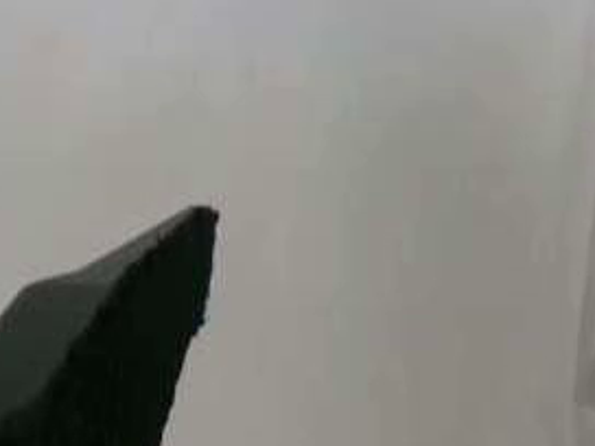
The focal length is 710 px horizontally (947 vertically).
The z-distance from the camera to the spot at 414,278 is 20.5 in.
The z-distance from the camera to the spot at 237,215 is 21.2 in.
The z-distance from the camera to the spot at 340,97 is 19.6 in.
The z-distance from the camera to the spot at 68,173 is 22.1 in.
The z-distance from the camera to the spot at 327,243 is 20.8 in.
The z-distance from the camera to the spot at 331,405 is 22.2 in.
